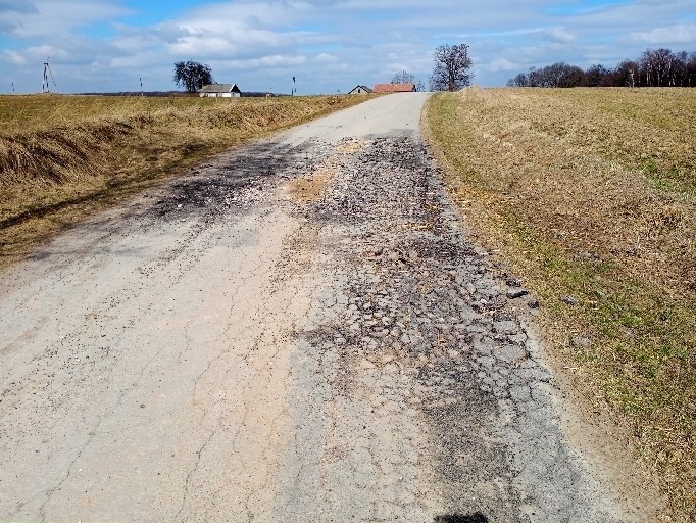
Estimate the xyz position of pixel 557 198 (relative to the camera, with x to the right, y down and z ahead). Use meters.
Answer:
(3.58, -1.07, 9.31)

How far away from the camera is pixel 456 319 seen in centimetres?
519

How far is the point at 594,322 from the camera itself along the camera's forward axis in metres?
5.02

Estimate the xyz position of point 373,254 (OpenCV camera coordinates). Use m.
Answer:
(0.32, -0.08, 6.89)

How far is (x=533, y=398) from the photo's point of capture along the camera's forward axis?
400 centimetres

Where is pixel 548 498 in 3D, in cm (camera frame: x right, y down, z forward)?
(115, 136, 313)

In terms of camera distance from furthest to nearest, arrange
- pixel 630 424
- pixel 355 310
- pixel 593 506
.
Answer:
pixel 355 310 → pixel 630 424 → pixel 593 506

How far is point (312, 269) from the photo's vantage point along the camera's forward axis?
6434mm

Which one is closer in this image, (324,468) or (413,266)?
(324,468)

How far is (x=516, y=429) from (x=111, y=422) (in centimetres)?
277

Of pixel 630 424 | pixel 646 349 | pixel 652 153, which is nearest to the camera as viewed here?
pixel 630 424

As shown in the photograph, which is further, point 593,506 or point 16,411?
point 16,411

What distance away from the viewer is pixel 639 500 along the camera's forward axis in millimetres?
3090

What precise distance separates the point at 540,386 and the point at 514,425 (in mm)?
553

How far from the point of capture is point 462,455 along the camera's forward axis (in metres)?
3.45

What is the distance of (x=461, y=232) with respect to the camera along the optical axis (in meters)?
7.76

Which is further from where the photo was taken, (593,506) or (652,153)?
(652,153)

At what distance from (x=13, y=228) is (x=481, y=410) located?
7.23 meters

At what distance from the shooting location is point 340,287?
19.4ft

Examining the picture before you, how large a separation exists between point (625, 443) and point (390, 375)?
1.67 m

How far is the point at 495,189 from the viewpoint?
10.4 meters

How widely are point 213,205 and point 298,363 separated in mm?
5476

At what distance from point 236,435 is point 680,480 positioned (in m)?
2.72
